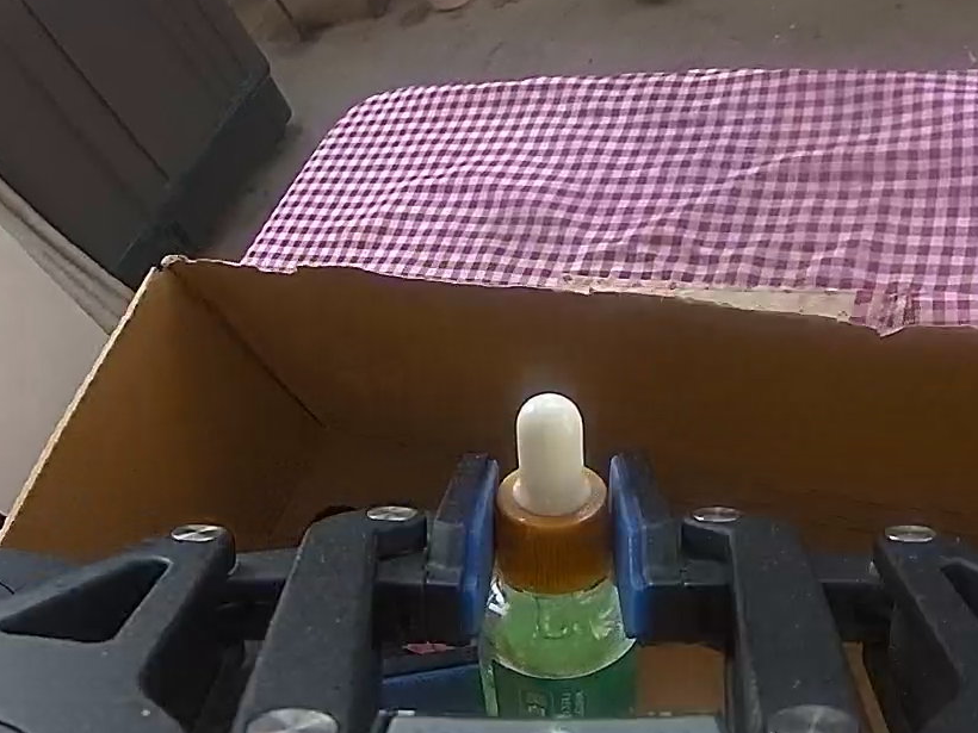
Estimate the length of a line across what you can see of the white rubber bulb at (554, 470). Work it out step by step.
True size ≈ 1.8 cm
Edges: (554, 392), (554, 515)
Size in pixels = 515 - 392 = 123 px
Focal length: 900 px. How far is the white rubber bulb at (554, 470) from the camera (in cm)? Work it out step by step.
Depth = focal length × true size / size in pixels = 900 × 1.8 / 123 = 13.2 cm
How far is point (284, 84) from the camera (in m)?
1.499
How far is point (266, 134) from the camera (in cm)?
132.7
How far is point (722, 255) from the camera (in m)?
0.335
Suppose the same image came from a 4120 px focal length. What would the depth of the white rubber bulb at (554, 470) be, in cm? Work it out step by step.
Depth = focal length × true size / size in pixels = 4120 × 1.8 / 123 = 60.3 cm
